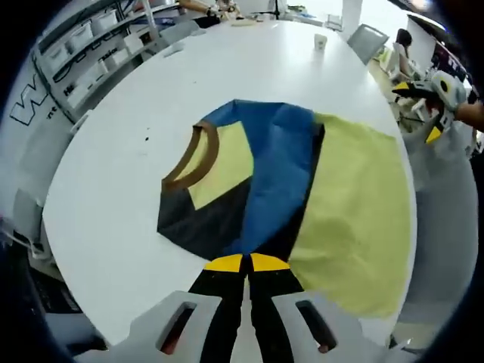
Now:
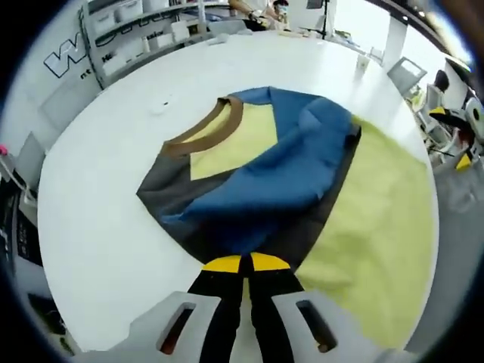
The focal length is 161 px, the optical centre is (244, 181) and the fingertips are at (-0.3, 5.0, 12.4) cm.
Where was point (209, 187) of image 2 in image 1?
[212, 212]
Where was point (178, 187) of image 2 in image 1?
[188, 217]
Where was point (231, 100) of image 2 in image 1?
[204, 127]
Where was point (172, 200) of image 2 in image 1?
[188, 229]
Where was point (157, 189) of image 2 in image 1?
[172, 223]
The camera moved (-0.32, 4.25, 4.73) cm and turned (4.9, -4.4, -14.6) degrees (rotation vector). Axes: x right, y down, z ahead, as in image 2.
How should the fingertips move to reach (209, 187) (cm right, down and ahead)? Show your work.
Same point in image 1: (212, 212)
Lens distortion: small
Without the rotation = (212, 212) rotated by (-4.9, 4.4, 14.6) degrees = (216, 218)
Shift in y = 218 − 187 = 31 px
Pixels from centre = 218 − 181 = 37 px
Depth = (focal length × move down − pixels from centre × move ahead) ÷ shift = (161 × 4.25 − 37 × 4.73) ÷ 31 = (684.25 − 175.01) ÷ 31 = 509.24 ÷ 31 = 16.4 cm
Right of the camera ≈ -3.7 cm
Down from the camera ≈ 0.7 cm
Offset = (right, down, depth) − fingertips = (-3.7, 0.7, 16.4) − (-0.3, 5.0, 12.4) = (-3.4, -4.3, 4.0) cm
Would the fingertips close on that exact spot? no
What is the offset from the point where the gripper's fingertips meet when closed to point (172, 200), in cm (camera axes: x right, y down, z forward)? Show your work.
Same point in image 1: (188, 229)
Lens distortion: too large to triangulate
Depth by eye ≈ 14.8 cm
Right of the camera ≈ -7.2 cm
Down from the camera ≈ 1.8 cm
Offset = (right, down, depth) − fingertips = (-7.2, 1.8, 14.8) − (-0.3, 5.0, 12.4) = (-6.9, -3.2, 2.4) cm
Would the fingertips close on that exact spot? no
